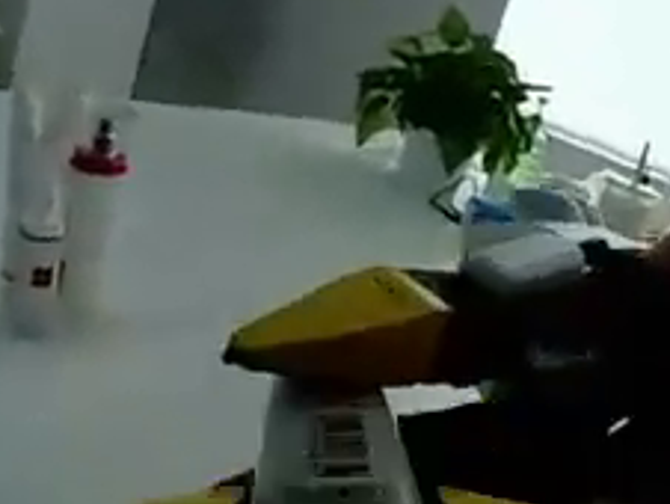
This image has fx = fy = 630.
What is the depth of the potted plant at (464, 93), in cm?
130.4
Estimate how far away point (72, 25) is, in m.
2.710
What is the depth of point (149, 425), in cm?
36.8
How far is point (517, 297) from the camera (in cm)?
15.0
